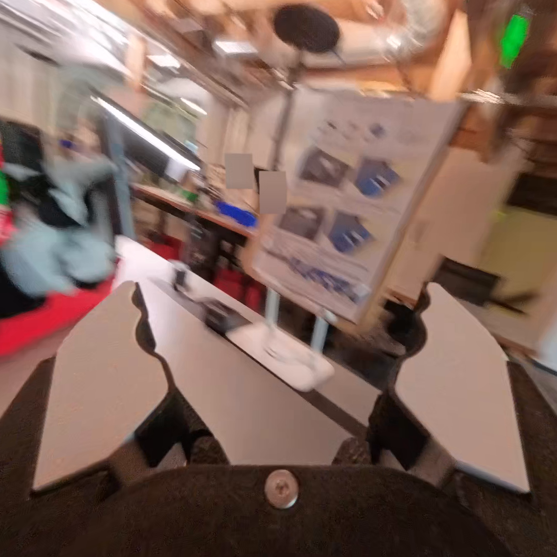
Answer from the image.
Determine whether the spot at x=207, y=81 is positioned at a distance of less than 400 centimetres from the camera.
Nope.
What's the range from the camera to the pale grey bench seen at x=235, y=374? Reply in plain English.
55.1 centimetres, roughly.
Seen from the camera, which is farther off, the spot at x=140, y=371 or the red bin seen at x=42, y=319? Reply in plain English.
The red bin seen at x=42, y=319, it's more distant.
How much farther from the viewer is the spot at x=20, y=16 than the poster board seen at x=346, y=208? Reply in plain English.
My estimate is 416.7 centimetres.
